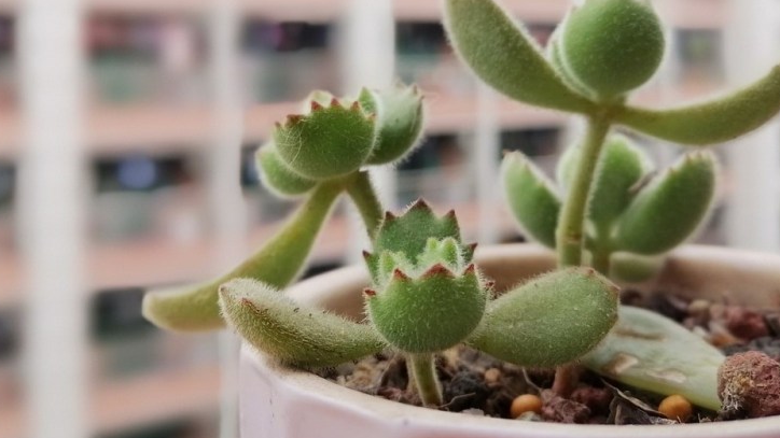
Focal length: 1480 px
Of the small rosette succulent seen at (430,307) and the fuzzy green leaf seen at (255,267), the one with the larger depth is the fuzzy green leaf.
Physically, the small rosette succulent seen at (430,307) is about 4.6 cm in length.
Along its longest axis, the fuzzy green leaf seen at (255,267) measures 3.0 cm.
